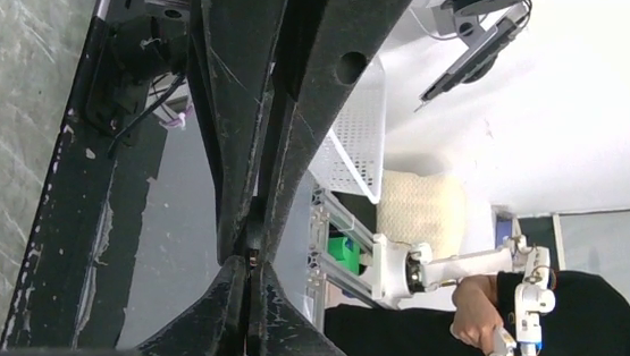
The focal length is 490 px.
Operator: Of the two, the spot at 420,39 and the spot at 602,251, which is closest to the camera?
Robot: the spot at 420,39
Operator: I need to know if the spot at 85,96 is closer than 30 cm to the camera. (yes/no)
Robot: no
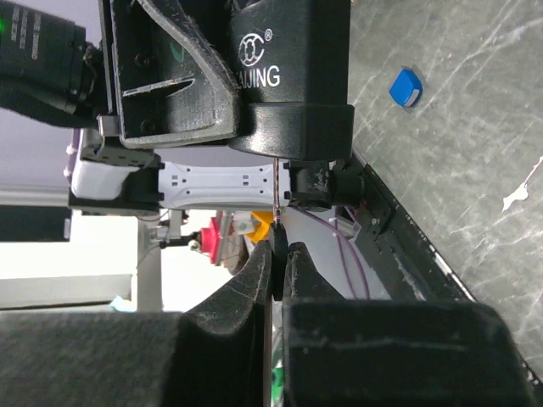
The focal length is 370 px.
Operator: Of the two, the spot at 331,231 and the spot at 462,270, which is closest to the camera?
Robot: the spot at 462,270
Operator: I need to know if the spot at 113,290 is closer than 200 cm to the camera. (yes/no)
Robot: no
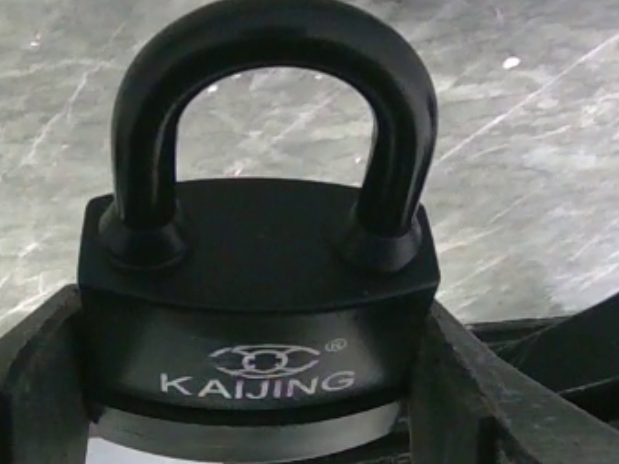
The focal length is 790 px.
Operator: Of the two, the spot at 33,270 and the spot at 465,246, which is closest to the camera?
Robot: the spot at 33,270
Operator: I need to know if the spot at 50,144 is closer than 10 cm to the camera. (yes/no)
Robot: no
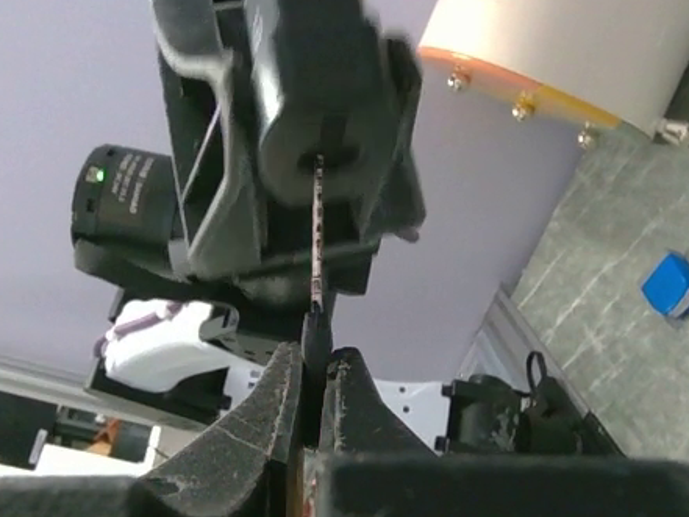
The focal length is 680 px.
Operator: Of the two, the spot at 639,36 and the spot at 374,247, which is closest to the camera?
Robot: the spot at 374,247
Operator: I need to know if the spot at 244,66 is closer than 8 cm to the camera. (yes/no)
Robot: no
